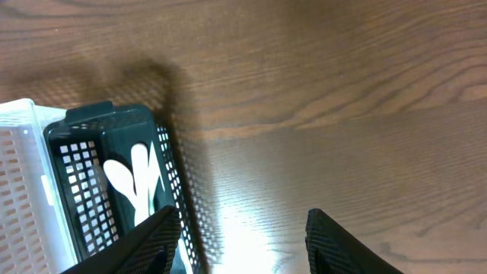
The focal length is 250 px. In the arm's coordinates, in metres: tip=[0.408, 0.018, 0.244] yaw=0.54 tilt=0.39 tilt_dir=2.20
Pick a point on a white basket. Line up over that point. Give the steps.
White basket: pixel (36, 244)
Going straight down, the gripper lands at: (248, 153)
Gap right in the image ≈ -0.301 m
Gap up in the image ≈ -0.131 m
Image right, in the arm's axes = (cos(yaw), sin(yaw)) = (cos(0.54), sin(0.54)) = (0.858, 0.514)
Image up, in the arm's axes = (-sin(yaw), cos(yaw)) = (-0.514, 0.858)
Move = gap right × image right + gap up × image up = -0.301 × (0.858, 0.514) + (-0.131) × (-0.514, 0.858) = (-0.191, -0.267) m
New position = tip + move = (0.408, 0.018) + (-0.191, -0.267) = (0.217, -0.249) m
Length of the move = √((-0.191)² + (-0.267)²) = 0.328 m
Lined up to begin with (within 0.02 m)? 0.328 ≥ 0.02, so no
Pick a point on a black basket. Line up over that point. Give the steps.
Black basket: pixel (93, 137)
Going straight down, the gripper lands at: (248, 153)
Gap right in the image ≈ -0.213 m
Gap up in the image ≈ 0.022 m
Image right, in the arm's axes = (cos(yaw), sin(yaw)) = (cos(0.54), sin(0.54)) = (0.858, 0.514)
Image up, in the arm's axes = (-sin(yaw), cos(yaw)) = (-0.514, 0.858)
Move = gap right × image right + gap up × image up = -0.213 × (0.858, 0.514) + 0.022 × (-0.514, 0.858) = (-0.194, -0.091) m
New position = tip + move = (0.408, 0.018) + (-0.194, -0.091) = (0.214, -0.073) m
Length of the move = √((-0.194)² + (-0.091)²) = 0.214 m
Lined up to begin with (within 0.02 m)? 0.214 ≥ 0.02, so no
